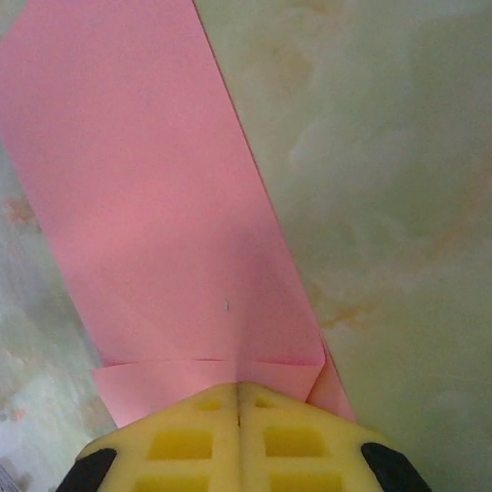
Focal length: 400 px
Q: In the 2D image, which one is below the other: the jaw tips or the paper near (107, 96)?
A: The jaw tips
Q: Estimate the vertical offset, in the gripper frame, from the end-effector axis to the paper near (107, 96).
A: Up: 6.5 cm
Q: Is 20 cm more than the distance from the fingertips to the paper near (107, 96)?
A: Yes
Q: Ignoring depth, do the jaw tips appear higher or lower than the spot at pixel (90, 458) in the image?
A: Higher
